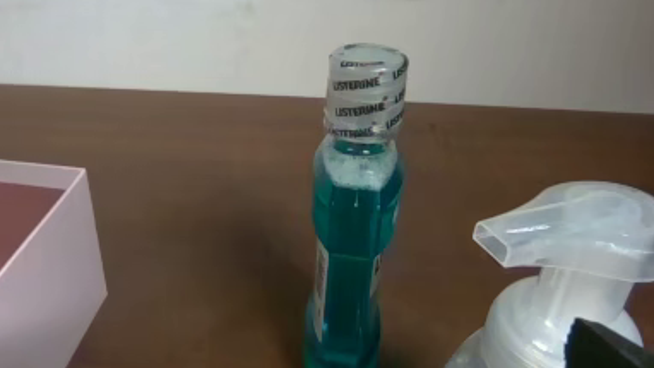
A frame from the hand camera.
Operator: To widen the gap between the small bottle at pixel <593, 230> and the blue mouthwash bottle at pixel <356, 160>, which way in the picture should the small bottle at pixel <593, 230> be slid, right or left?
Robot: Right
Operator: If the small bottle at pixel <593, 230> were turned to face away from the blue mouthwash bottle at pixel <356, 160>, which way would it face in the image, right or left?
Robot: Right
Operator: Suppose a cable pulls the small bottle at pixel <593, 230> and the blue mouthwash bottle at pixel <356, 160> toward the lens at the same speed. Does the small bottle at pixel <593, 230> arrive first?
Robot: Yes
